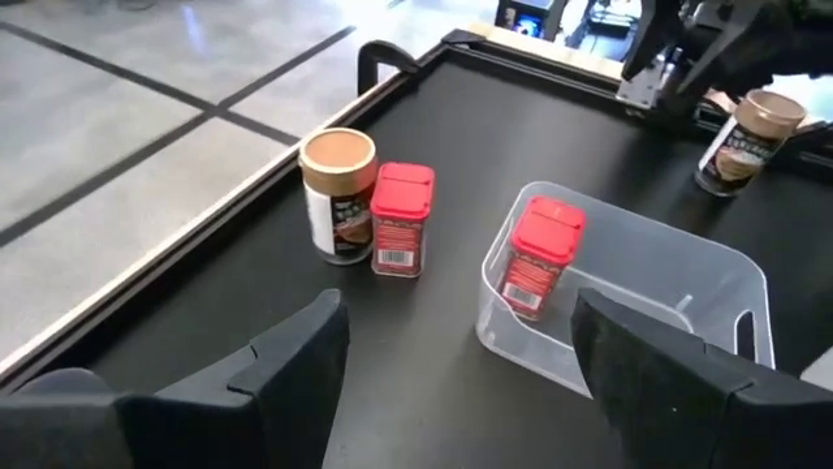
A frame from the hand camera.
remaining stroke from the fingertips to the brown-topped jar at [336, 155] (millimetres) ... 272
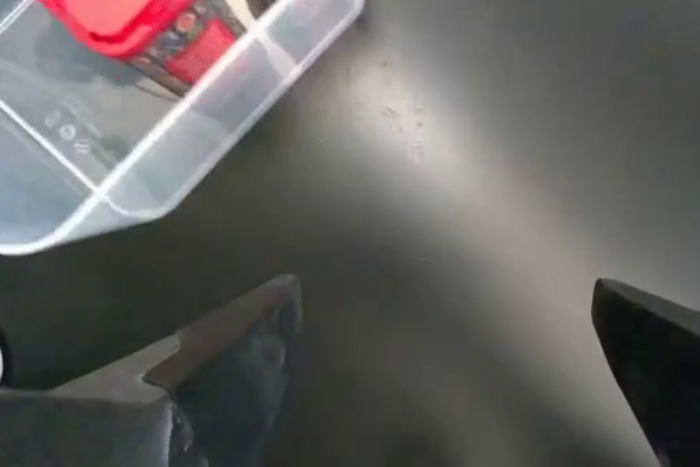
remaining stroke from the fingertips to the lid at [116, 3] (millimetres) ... 61
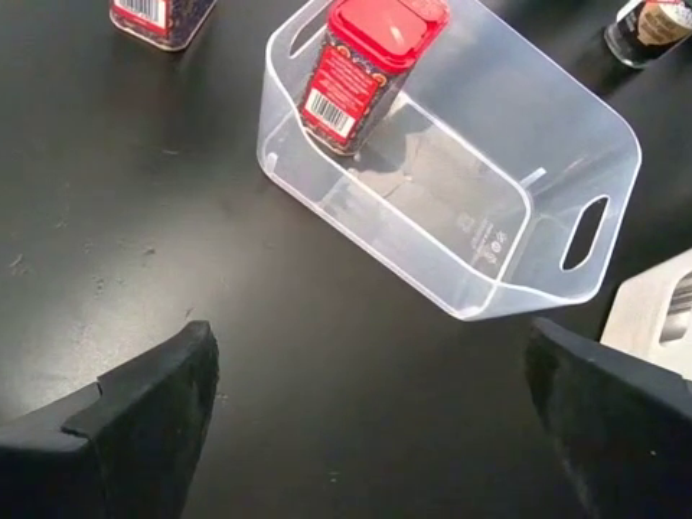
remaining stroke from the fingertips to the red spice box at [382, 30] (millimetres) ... 155
